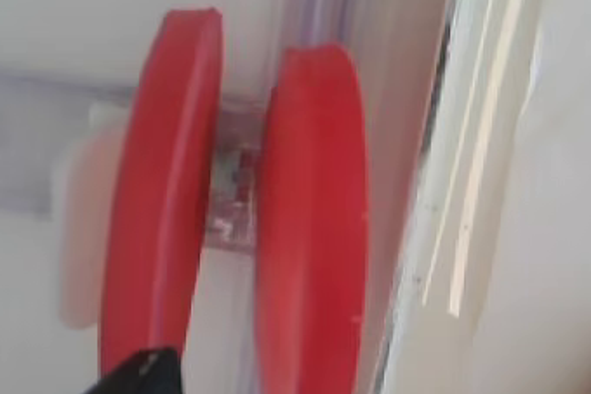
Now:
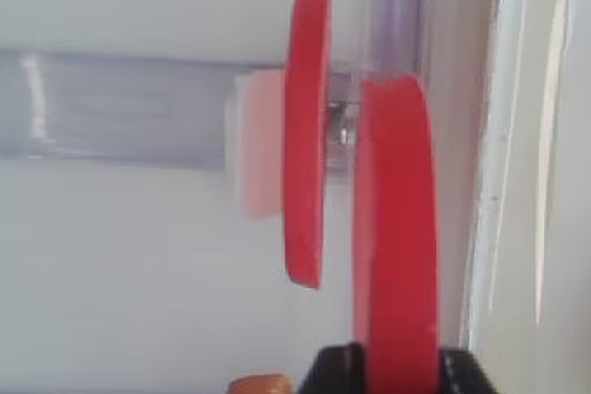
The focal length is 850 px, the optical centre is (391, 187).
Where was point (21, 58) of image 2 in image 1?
out of view
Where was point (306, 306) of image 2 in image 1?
hidden
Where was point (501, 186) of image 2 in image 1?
[427, 265]
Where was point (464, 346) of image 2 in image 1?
out of view
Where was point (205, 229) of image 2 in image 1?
[39, 288]
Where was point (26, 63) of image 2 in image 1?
out of view
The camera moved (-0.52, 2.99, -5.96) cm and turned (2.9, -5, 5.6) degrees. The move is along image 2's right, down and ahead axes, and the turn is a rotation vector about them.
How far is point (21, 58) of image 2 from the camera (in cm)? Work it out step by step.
Match in image 1: out of view, so can't triangulate
Depth ≈ 26.2 cm
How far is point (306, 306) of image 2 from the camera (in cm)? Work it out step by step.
Match in image 1: hidden, so can't triangulate
Depth ≈ 28.7 cm
